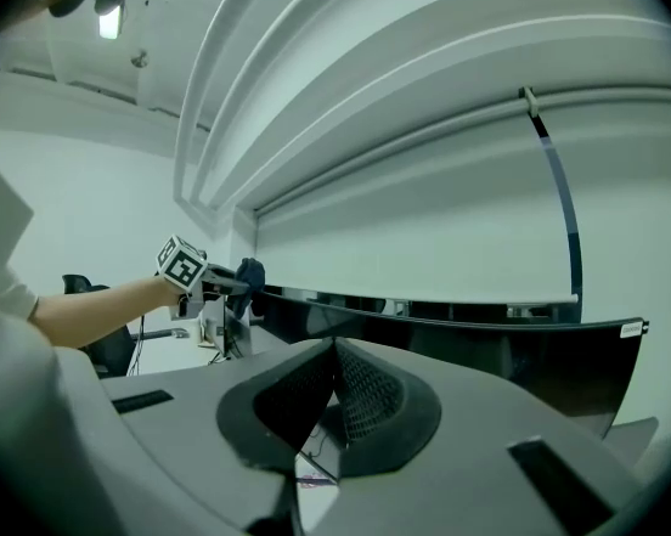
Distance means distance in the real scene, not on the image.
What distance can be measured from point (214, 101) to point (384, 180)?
7.979 ft

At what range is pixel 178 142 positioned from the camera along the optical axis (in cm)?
79.4

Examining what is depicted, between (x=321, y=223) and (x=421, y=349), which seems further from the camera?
(x=321, y=223)

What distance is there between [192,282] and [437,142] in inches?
32.26

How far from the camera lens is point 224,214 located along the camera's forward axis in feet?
5.29

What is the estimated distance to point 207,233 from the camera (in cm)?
187.3

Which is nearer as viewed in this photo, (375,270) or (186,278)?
(186,278)

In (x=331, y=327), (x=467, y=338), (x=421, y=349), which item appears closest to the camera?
(x=467, y=338)

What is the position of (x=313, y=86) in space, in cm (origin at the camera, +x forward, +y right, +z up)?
(55.4, -9.5, 74.8)

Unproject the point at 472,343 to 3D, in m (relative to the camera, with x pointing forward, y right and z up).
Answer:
(0.128, 0.113, -0.065)

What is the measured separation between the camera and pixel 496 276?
414mm

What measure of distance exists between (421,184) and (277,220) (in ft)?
3.25

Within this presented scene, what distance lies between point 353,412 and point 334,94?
0.94 metres

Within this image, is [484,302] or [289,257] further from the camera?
[289,257]

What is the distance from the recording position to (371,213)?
713 millimetres

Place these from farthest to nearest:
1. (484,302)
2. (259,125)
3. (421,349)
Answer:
1. (259,125)
2. (484,302)
3. (421,349)

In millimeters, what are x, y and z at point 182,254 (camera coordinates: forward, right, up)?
(272, -271, 18)

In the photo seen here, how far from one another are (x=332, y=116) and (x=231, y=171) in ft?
3.25

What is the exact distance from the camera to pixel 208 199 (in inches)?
69.21

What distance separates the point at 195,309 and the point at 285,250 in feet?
2.80

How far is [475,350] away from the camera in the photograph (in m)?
0.13

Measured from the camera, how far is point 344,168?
0.78 metres

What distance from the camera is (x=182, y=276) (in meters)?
0.28
